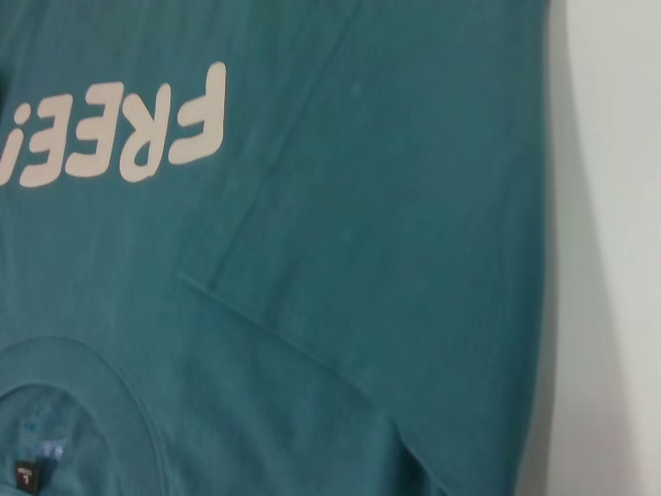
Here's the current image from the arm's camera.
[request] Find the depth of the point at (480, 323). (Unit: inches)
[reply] 8.3 in
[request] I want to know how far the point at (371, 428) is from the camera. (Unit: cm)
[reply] 22.2 cm
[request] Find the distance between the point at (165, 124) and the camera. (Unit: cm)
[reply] 31.6 cm
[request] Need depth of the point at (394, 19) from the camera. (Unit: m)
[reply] 0.260 m
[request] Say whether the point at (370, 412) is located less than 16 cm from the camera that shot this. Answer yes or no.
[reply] no
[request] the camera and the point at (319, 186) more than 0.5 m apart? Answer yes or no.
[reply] no
